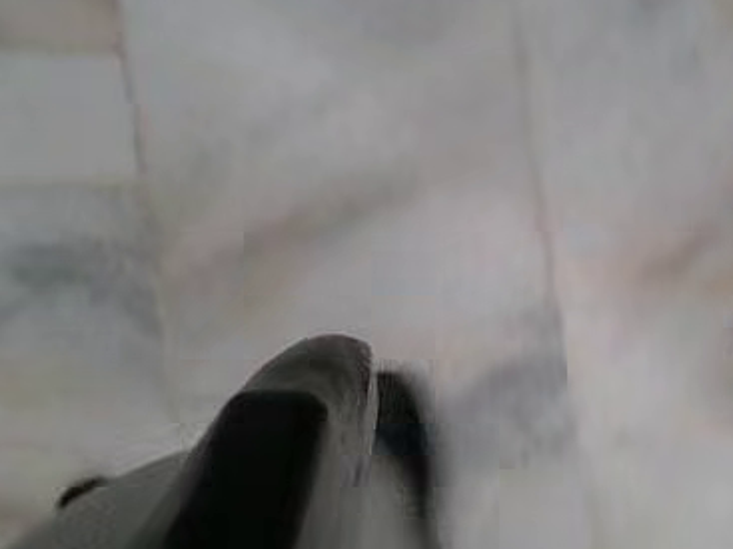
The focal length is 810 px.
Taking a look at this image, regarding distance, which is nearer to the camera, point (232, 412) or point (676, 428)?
point (232, 412)

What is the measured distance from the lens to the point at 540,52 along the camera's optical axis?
25.40 inches

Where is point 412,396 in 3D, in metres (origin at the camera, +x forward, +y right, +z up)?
(0.645, 0.038, -0.098)

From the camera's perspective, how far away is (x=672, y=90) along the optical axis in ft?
2.058

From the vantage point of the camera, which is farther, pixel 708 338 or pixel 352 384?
pixel 708 338

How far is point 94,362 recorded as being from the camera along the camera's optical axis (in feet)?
2.256

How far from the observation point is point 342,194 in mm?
662

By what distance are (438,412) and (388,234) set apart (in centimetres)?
14.8

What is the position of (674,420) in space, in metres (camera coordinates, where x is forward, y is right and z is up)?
(0.610, 0.241, -0.114)

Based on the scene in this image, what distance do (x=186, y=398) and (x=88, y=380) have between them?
0.085 metres

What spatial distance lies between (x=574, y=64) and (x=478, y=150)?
0.102m

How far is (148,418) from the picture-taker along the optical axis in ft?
2.222

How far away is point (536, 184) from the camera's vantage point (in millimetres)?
639

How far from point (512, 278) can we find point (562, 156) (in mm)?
104

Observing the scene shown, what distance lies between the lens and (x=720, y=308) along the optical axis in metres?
0.610

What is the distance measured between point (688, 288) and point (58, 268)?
0.513 meters

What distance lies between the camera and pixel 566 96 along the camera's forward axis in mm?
640

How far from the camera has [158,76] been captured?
0.695 meters

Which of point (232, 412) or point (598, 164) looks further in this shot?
point (598, 164)

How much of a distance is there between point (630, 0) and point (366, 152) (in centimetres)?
24.1

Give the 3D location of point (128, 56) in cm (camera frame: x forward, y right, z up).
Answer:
(70.0, -19.5, 18.0)
